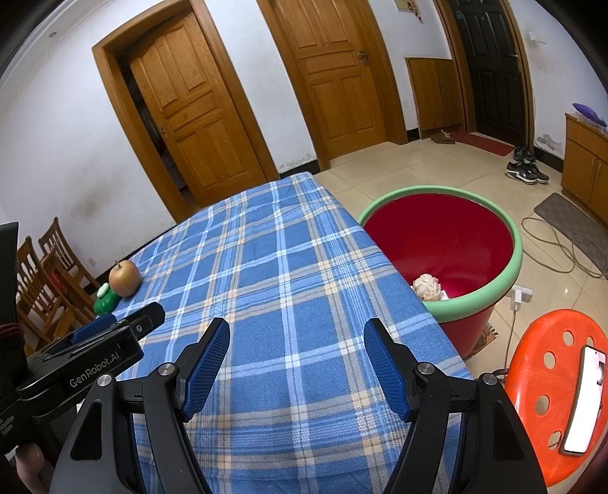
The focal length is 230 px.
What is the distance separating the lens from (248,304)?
9.97 inches

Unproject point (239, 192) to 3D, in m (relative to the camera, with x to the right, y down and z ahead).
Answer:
(-0.564, -0.649, 2.133)

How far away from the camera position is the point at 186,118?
1.637 m

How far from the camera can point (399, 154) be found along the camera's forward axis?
1789 mm

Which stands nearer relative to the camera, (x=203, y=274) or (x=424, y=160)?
(x=203, y=274)

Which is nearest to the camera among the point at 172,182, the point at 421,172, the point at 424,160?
the point at 421,172

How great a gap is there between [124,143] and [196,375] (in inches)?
80.37

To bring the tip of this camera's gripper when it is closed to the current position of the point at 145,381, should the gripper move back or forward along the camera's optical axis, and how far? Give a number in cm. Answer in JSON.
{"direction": "back", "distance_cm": 6.8}

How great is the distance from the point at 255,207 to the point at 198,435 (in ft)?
1.216

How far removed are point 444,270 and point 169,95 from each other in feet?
7.606

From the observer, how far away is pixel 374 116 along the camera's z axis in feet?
6.359

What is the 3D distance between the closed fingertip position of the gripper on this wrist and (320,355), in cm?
7.0

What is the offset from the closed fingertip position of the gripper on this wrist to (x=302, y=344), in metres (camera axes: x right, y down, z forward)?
(0.002, 0.037, 0.067)

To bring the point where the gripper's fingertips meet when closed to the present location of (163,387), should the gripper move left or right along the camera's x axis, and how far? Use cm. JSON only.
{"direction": "left", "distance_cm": 4.6}

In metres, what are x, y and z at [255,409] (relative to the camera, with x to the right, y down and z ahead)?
(-0.035, 0.121, 0.160)

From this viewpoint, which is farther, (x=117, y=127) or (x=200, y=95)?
(x=200, y=95)

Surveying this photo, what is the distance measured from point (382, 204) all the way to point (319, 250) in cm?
15.0

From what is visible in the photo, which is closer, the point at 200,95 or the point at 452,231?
the point at 452,231

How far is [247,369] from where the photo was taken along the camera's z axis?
192mm

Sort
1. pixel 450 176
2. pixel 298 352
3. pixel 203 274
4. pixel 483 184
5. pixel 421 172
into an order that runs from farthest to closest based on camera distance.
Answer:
1. pixel 421 172
2. pixel 450 176
3. pixel 483 184
4. pixel 203 274
5. pixel 298 352

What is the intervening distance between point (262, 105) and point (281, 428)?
1886 millimetres

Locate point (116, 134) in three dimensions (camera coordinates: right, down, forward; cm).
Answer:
(-141.8, -98.1, 121.8)

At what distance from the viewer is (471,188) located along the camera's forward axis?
1.139 metres

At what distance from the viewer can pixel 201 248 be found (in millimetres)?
392

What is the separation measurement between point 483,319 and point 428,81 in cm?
248.4

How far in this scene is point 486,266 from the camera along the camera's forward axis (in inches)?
11.56

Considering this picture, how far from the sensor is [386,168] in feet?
5.413
